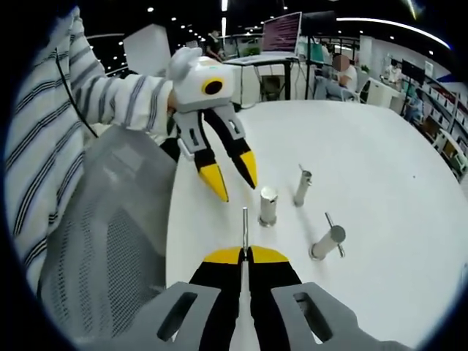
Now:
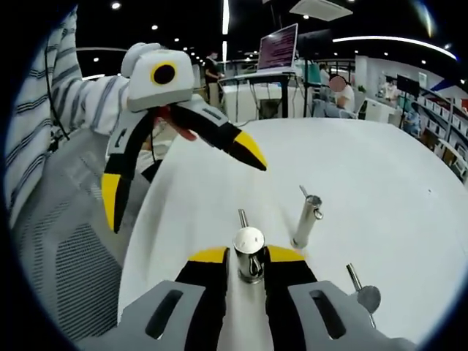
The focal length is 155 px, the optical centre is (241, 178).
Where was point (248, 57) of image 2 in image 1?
[248, 32]
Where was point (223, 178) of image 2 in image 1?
hidden
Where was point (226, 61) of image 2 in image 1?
[225, 36]
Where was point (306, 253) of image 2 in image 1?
[303, 211]
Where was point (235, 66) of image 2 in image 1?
[235, 40]
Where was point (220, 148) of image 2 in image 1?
moved
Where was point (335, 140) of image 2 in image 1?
[331, 123]
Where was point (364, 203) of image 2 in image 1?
[349, 179]
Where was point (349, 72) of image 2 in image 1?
[354, 50]
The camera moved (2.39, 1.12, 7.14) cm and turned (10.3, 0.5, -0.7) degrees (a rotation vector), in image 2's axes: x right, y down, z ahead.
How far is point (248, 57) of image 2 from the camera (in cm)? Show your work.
In image 1: (248, 32)
Lens distortion: too large to triangulate
Depth: about 400.9 cm
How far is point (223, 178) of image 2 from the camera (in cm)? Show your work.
In image 1: hidden, so can't triangulate
Depth: about 24.8 cm
